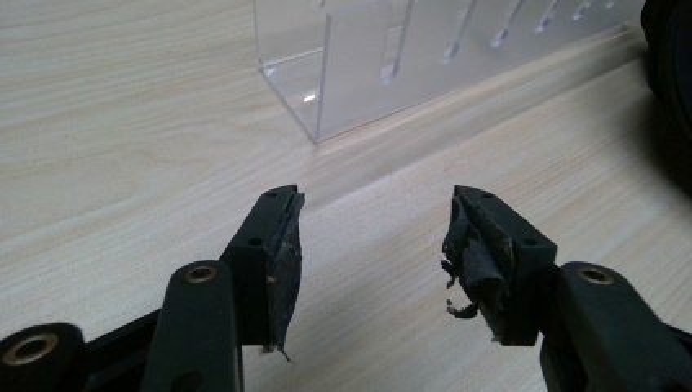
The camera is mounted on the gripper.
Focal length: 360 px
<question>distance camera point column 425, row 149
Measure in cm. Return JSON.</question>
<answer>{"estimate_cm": 19.6}</answer>
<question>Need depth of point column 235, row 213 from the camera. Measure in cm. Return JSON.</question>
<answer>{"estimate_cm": 16.0}</answer>
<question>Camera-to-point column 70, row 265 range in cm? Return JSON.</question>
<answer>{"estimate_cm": 13.8}</answer>
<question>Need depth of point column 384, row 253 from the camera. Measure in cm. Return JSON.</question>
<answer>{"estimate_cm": 15.9}</answer>
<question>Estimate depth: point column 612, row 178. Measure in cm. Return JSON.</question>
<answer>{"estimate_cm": 20.4}</answer>
